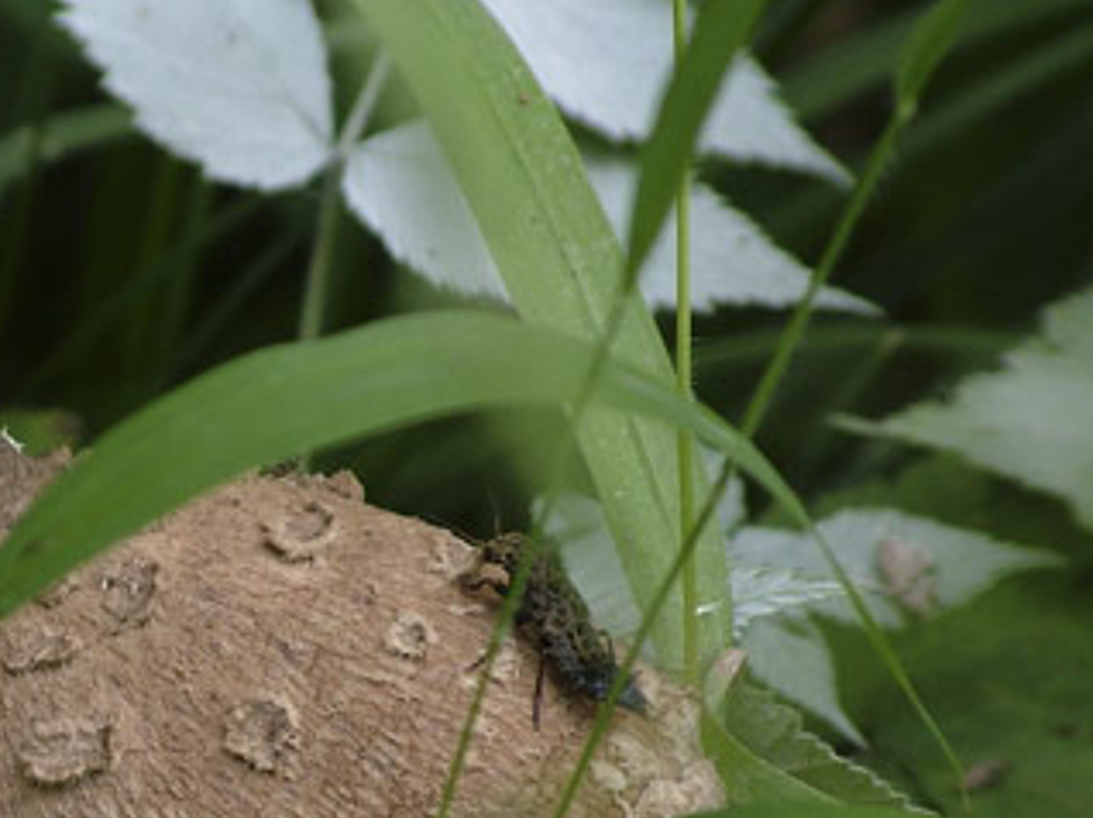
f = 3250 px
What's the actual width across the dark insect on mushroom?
0.6 cm
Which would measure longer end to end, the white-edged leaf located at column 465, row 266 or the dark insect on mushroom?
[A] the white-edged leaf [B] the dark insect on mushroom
A
